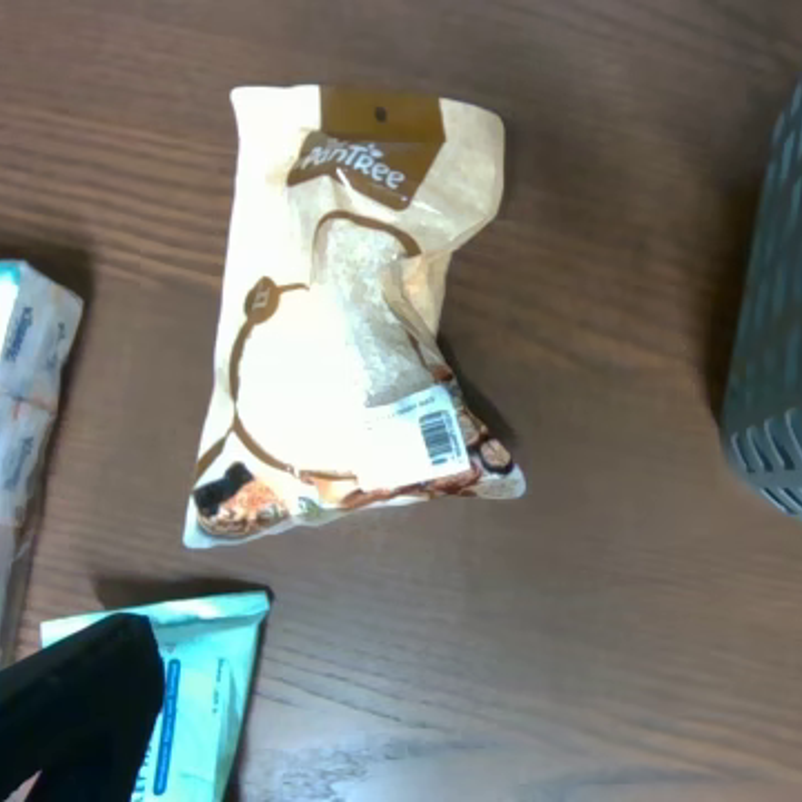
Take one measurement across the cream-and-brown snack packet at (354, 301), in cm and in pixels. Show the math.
Physical span ≈ 20.2 cm
Endpoints: (354, 92), (354, 509)
Apparent span = 509 - 92 = 417 px
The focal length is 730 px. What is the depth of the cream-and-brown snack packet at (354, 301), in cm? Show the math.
Depth = focal length * physical span / apparent span = 730 * 20.2 / 417 = 35.4 cm
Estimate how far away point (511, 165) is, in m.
0.386
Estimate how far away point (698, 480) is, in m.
0.365
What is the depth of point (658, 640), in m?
0.349
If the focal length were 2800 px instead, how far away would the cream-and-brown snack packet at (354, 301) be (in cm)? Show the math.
Depth = focal length * physical span / apparent span = 2800 * 20.2 / 417 = 135.6 cm
